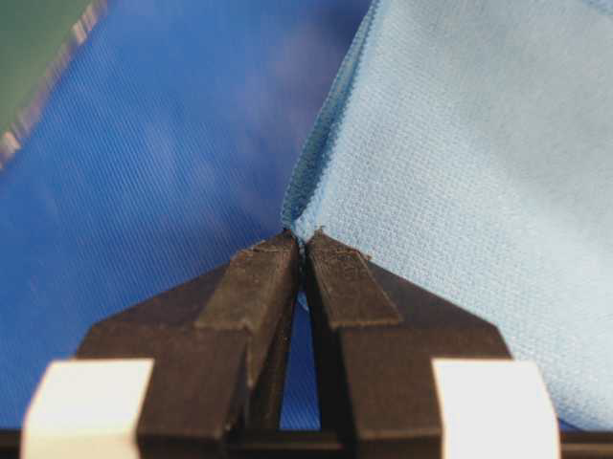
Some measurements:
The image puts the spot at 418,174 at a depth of 0.18m.
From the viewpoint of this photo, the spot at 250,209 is 0.20m away.
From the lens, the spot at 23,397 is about 0.18m away.
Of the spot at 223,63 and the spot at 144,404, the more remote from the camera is the spot at 223,63.
